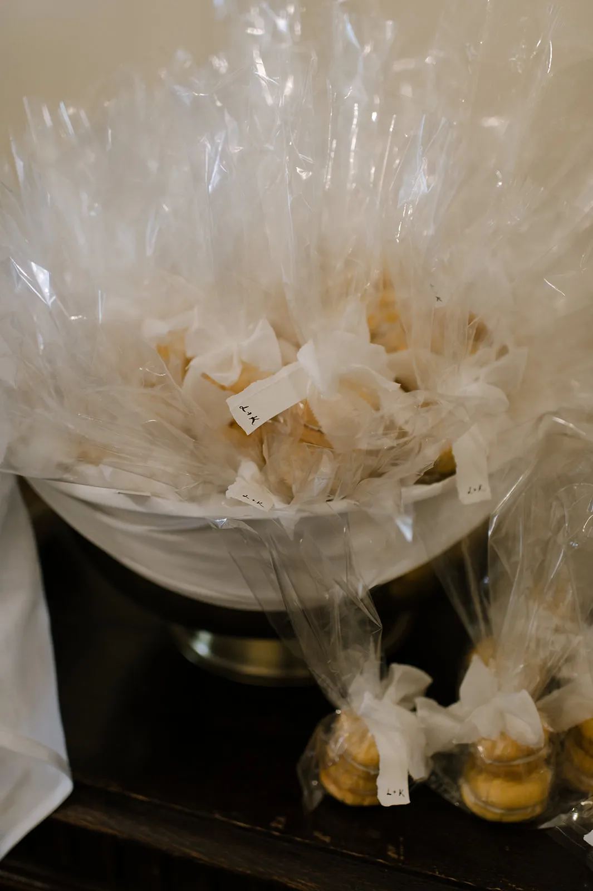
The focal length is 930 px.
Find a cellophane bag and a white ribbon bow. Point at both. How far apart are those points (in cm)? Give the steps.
Cellophane bag: at (339, 664), depth ≈ 55.4 cm
White ribbon bow: at (393, 729), depth ≈ 54.2 cm
Offset across the image ≈ 4.7 cm
Depth offset = 55.4 − 54.2 = 1.2 cm
Total distance = √(offset across the image² + depth offset²) = √(4.7² + 1.2²) = 4.9 cm
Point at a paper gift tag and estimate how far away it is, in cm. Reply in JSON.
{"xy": [391, 766], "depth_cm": 53.0}
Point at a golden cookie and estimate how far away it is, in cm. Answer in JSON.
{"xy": [499, 812], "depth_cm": 53.3}
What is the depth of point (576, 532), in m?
0.54
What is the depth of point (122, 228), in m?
0.62
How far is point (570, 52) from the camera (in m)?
0.57
